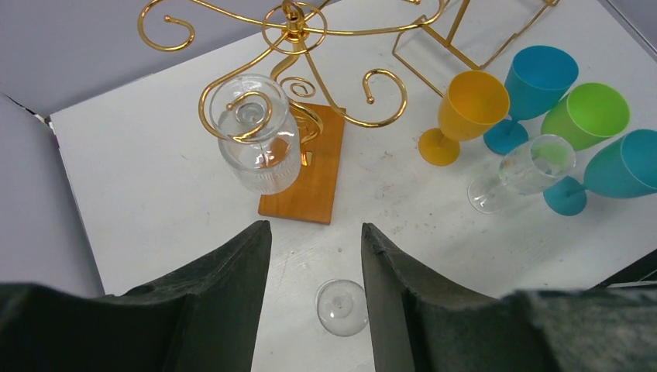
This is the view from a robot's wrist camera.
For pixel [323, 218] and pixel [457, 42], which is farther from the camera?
Pixel [457, 42]

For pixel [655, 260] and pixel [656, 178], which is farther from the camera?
Pixel [655, 260]

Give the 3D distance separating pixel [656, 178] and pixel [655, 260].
20.5 cm

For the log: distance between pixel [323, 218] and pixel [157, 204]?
28.6 cm

